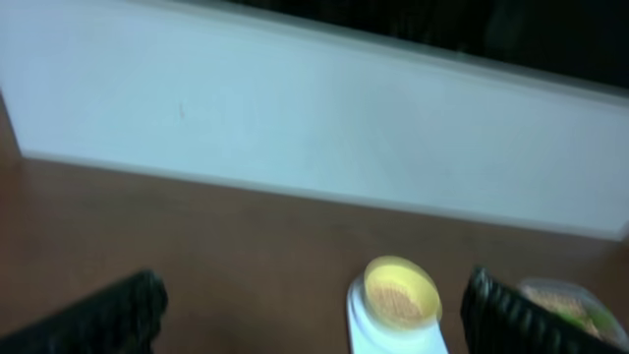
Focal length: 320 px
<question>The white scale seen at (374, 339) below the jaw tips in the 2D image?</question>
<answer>yes</answer>
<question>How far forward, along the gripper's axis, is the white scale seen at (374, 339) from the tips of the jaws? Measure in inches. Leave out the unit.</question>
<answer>9.6</answer>
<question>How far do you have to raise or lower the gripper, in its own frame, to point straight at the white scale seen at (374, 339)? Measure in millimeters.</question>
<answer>349 down</answer>
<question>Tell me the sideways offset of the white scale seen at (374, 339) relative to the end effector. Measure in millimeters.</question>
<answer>86 right</answer>
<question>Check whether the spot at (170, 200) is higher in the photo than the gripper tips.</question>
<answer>yes</answer>
